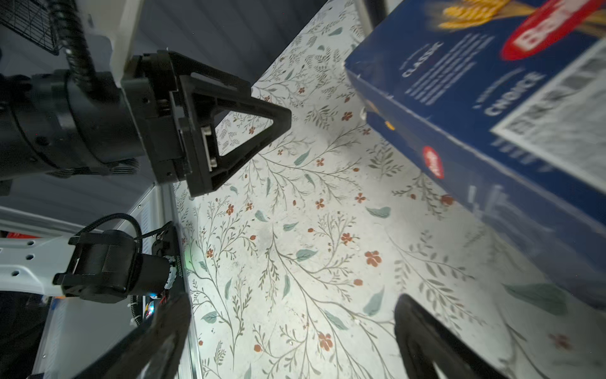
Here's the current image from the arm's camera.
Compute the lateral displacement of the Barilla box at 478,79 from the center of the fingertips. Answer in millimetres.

101 to the right

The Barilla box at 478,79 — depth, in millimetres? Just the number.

113

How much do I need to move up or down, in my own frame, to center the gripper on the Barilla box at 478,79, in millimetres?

83 up

